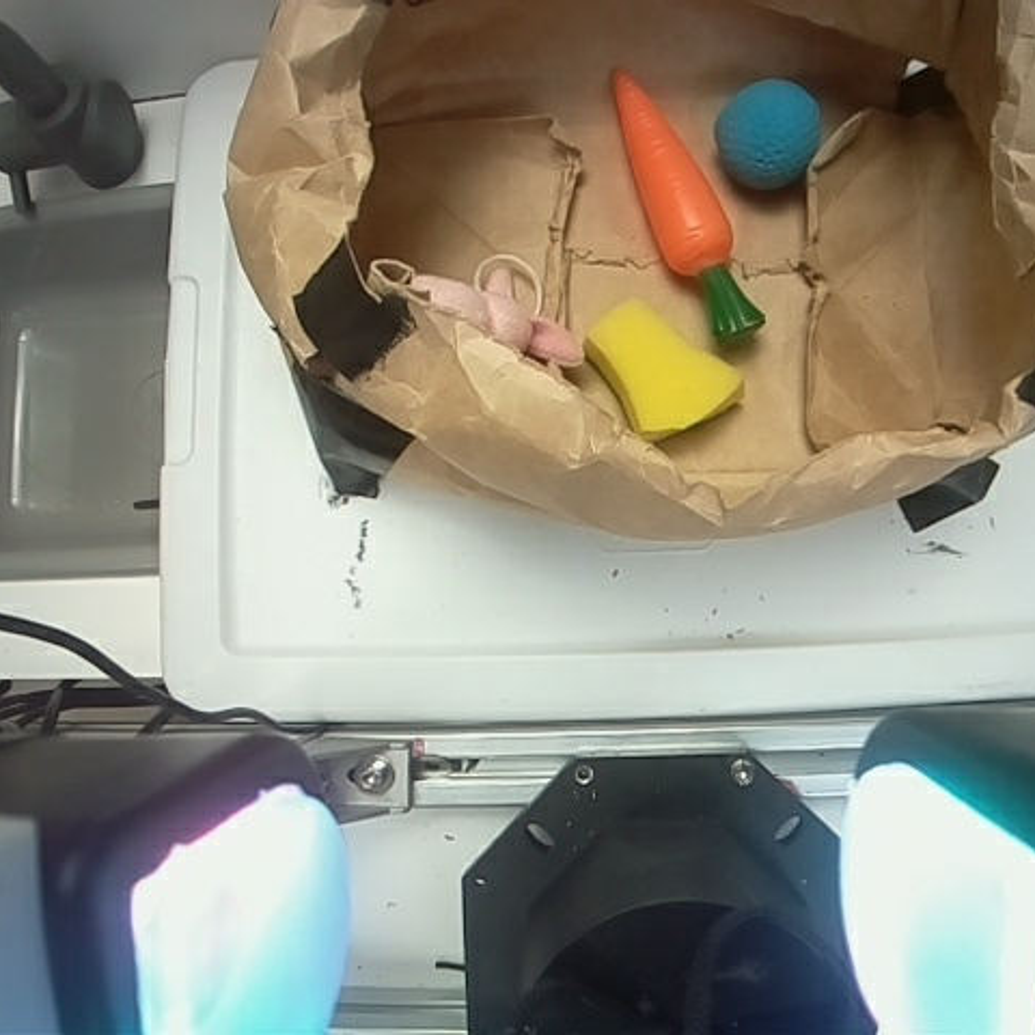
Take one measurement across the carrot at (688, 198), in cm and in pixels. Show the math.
Physical span ≈ 2.8 cm
Edges: (647, 216), (712, 188)
Apparent span = √((712 - 647)² + (216 - 188)²) = 71 px
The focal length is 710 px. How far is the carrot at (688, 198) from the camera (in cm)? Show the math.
Distance = focal length × physical span / apparent span = 710 × 2.8 / 71 = 28.0 cm
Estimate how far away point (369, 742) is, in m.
0.284
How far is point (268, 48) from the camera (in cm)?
19.5
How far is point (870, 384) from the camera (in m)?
0.290
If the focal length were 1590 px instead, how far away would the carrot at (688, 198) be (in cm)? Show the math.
Distance = focal length × physical span / apparent span = 1590 × 2.8 / 71 = 62.7 cm
